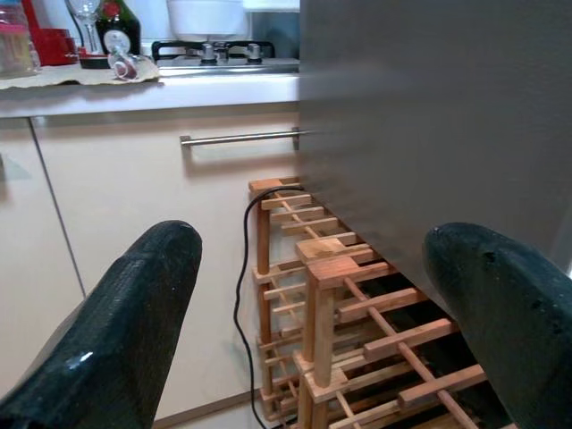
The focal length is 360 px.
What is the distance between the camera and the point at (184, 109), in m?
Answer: It's roughly 0.540 m from the lens.
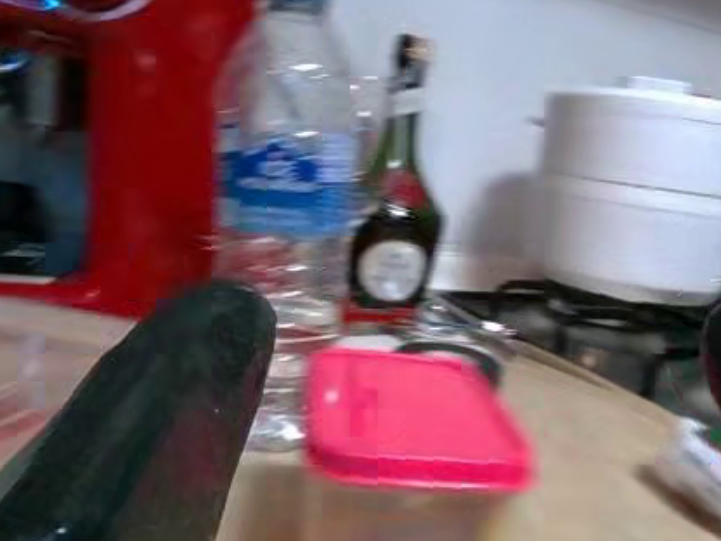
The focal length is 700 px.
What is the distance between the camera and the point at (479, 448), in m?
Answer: It's roughly 0.198 m from the lens.
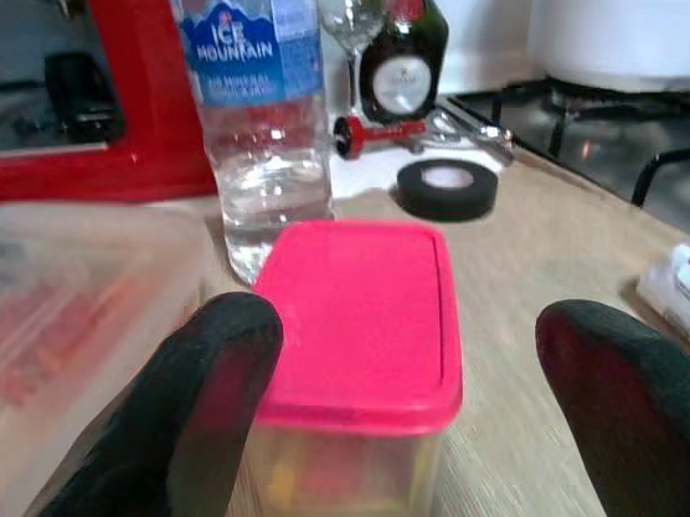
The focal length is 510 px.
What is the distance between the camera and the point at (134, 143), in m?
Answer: It's roughly 0.353 m from the lens.
